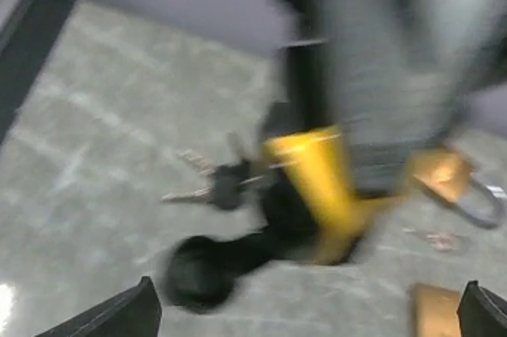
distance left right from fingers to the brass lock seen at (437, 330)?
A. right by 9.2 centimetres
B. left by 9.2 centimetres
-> A. right by 9.2 centimetres
